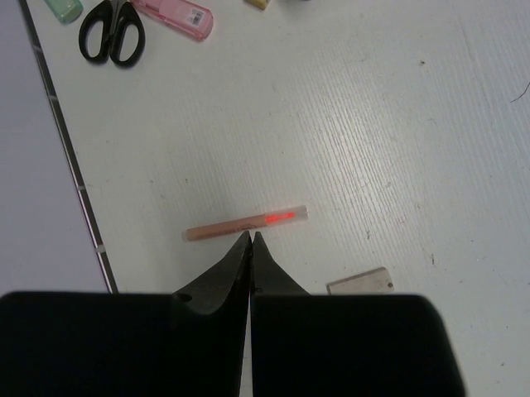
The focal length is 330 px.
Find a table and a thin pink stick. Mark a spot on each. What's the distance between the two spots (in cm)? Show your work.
Table: at (397, 124), depth ≈ 29.2 cm
Thin pink stick: at (246, 222), depth ≈ 30.2 cm
Gap across the image ≈ 16.4 cm
Depth gap = 30.2 - 29.2 = 1.0 cm
Total distance = sqrt(gap across the image^2 + depth gap^2) = sqrt(16.4^2 + 1.0^2) = 16.4 cm
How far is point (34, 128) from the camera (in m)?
0.324
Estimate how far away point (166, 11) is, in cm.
29.9
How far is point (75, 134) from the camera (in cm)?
32.2
